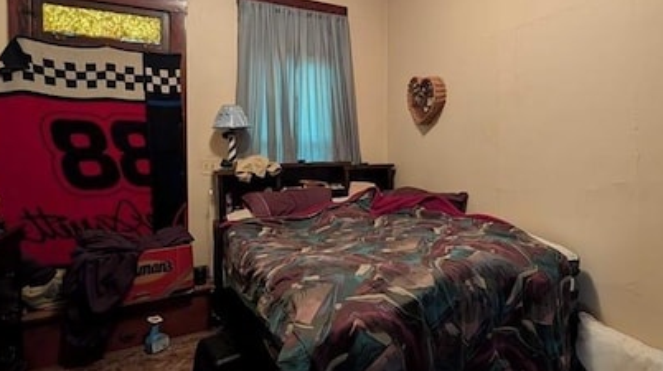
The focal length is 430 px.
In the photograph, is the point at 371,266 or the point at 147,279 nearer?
the point at 371,266

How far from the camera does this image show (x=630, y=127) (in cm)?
170

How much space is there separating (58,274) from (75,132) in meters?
0.89

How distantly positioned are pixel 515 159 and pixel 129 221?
103 inches

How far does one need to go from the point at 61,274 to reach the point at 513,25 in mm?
3155

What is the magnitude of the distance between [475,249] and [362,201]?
4.24 feet

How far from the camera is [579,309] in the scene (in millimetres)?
1979

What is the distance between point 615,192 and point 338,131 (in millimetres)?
2307

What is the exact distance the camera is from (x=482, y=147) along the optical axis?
267 cm

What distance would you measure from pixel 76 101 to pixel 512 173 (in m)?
2.84

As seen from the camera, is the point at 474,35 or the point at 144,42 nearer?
the point at 474,35

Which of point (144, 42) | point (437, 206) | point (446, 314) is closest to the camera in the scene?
point (446, 314)

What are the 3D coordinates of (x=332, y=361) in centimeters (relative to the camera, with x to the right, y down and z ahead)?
(2, 52, 132)

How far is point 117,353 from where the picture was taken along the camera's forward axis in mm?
2795

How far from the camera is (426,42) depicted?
3.25m

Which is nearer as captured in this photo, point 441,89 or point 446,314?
point 446,314

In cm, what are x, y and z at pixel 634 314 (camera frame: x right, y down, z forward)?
(134, 57, 174)

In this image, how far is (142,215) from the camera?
3254 millimetres

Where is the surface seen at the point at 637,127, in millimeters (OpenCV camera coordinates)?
(1345, -251, 1666)

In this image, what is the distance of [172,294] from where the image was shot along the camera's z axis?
9.64 feet

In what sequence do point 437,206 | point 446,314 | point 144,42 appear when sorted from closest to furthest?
point 446,314
point 437,206
point 144,42

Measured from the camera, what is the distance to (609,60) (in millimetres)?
1763

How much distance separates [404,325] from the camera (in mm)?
1409
